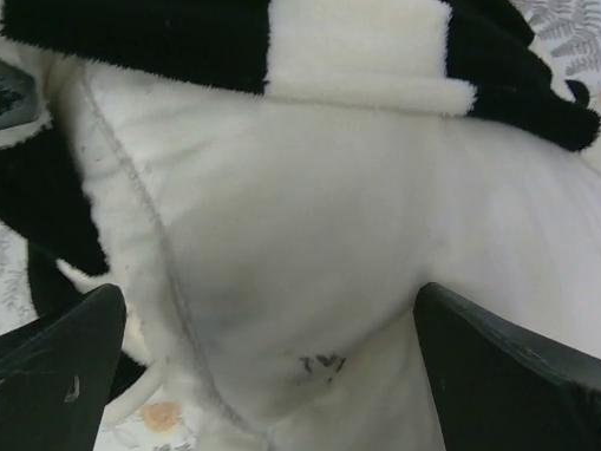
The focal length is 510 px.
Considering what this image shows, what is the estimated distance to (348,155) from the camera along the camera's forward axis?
150 millimetres

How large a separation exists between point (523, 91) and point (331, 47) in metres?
0.072

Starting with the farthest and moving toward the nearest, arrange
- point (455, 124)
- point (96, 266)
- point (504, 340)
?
point (96, 266)
point (455, 124)
point (504, 340)

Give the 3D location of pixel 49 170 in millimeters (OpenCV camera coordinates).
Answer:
(-84, -18, 165)

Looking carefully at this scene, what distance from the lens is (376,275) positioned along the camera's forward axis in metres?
0.150

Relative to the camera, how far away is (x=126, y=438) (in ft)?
1.187

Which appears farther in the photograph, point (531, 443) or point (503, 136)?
point (503, 136)

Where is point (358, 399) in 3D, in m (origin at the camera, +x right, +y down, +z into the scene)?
(0.017, 0.052, 0.152)

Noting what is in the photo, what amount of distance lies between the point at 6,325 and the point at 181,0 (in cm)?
33.8

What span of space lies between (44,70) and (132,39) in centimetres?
3.7

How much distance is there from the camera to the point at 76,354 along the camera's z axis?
11.0cm

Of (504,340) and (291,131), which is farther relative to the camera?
(291,131)

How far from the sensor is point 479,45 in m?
0.173

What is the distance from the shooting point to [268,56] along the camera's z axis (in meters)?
0.144

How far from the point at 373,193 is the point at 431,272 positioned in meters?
0.029

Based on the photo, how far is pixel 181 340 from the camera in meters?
0.154

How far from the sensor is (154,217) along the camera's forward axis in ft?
0.490

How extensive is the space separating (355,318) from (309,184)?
0.041 m

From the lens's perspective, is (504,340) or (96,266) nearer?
(504,340)

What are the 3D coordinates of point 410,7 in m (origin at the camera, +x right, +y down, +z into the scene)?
(0.035, -0.070, 0.167)

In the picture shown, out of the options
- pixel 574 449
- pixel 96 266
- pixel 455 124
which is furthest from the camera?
pixel 96 266

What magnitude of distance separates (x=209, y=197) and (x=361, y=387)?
7.2 centimetres

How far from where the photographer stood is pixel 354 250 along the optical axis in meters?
0.149
